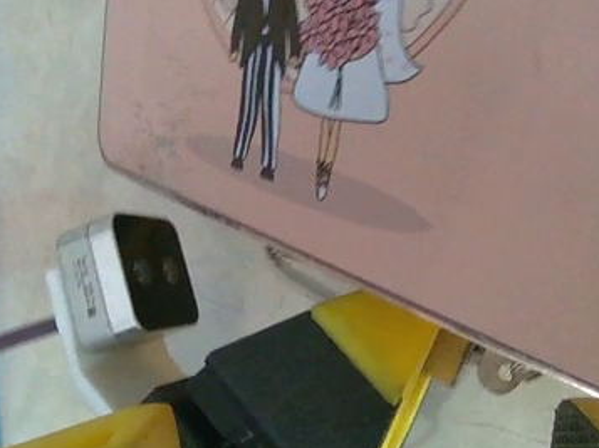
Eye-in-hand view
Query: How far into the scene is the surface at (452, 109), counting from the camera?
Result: 14.2 centimeters
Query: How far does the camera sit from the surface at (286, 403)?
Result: 17.3 centimeters
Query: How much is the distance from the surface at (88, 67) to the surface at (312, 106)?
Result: 33.9 centimeters
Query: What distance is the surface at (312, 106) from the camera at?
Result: 17.6 centimeters
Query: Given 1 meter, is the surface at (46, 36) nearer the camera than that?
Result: yep
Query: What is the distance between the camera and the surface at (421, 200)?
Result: 15.2 centimeters
